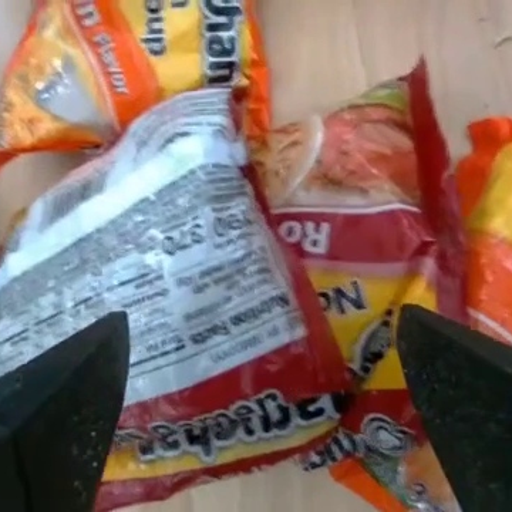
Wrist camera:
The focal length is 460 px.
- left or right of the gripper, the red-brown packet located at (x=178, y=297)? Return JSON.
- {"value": "left"}
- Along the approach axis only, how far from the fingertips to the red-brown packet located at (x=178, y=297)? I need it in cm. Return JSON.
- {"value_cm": 1.6}
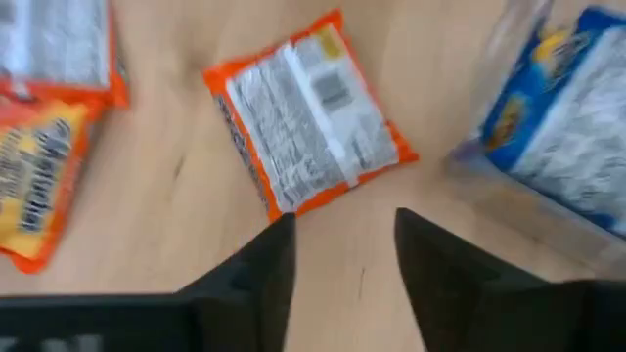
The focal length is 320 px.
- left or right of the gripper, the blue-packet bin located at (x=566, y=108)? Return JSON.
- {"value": "right"}
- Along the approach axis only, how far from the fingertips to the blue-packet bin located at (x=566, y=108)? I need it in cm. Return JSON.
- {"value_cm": 7.5}
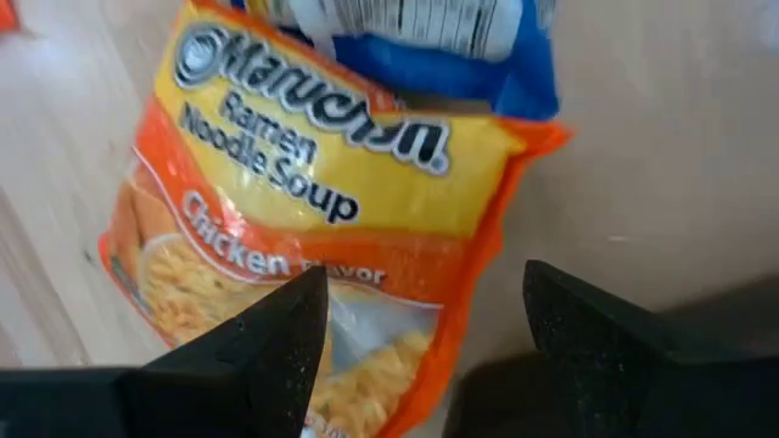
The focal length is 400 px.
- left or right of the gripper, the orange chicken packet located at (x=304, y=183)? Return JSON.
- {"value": "left"}
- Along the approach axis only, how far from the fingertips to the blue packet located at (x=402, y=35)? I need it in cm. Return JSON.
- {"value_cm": 1.6}
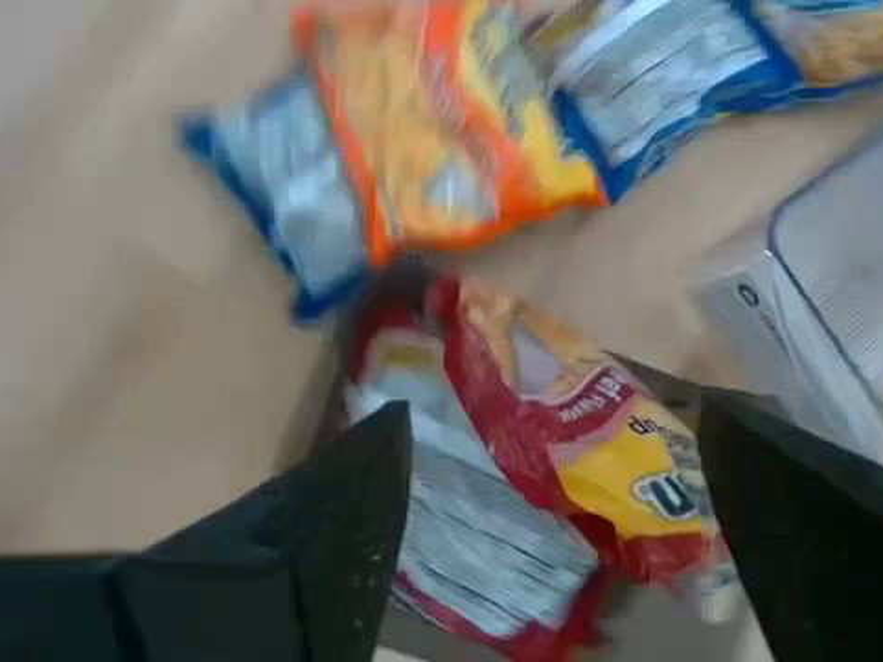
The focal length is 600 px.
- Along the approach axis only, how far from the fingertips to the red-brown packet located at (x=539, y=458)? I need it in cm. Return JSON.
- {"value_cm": 8.2}
